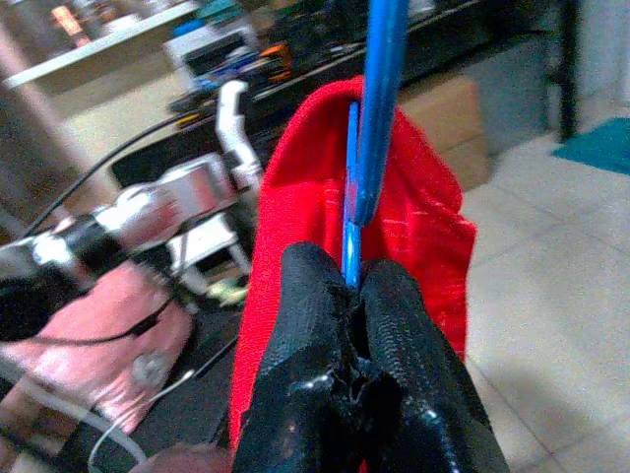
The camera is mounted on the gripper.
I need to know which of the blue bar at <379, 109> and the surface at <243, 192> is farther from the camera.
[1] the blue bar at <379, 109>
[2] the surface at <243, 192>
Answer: 2
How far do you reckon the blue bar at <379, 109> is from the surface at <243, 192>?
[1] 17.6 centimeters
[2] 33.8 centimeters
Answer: 2
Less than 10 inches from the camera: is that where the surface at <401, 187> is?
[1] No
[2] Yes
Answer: 2
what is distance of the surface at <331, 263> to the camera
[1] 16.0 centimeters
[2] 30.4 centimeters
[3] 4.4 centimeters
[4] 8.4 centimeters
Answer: 4
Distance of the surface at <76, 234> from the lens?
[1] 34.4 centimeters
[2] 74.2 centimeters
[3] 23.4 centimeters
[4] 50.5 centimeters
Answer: 1
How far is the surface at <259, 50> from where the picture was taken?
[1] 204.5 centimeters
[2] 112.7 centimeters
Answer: 2
